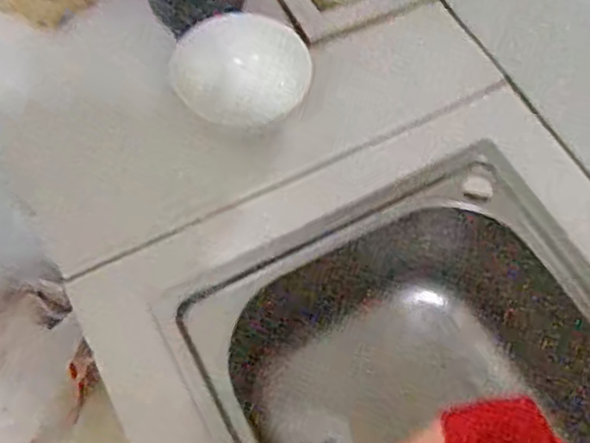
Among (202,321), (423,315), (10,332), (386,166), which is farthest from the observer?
(10,332)

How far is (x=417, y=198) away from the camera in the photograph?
0.70 m

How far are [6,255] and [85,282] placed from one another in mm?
586

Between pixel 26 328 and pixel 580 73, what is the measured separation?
0.98 m

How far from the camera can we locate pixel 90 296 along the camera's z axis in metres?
0.64

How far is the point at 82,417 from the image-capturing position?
4.283ft

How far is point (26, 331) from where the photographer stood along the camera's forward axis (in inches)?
48.34

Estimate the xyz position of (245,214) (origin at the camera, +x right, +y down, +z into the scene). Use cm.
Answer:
(-4.9, -0.7, 69.1)

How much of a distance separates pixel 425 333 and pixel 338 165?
24.4cm

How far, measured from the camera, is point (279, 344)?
26.29 inches

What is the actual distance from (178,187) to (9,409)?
2.467 feet

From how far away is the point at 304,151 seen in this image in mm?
718

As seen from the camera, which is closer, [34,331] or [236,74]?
[236,74]

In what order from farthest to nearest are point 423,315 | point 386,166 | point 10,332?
point 10,332 > point 423,315 > point 386,166

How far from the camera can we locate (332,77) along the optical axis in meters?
0.77

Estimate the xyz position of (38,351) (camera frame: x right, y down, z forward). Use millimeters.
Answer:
(-456, 230, 1238)

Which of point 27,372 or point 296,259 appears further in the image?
point 27,372

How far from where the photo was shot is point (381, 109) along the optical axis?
0.74 m

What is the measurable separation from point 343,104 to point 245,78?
10.8cm

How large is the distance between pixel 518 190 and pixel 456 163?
0.07 metres

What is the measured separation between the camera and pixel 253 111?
72.6cm

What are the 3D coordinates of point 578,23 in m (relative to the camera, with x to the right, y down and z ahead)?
(0.303, -0.212, 0.739)

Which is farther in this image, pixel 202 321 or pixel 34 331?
pixel 34 331
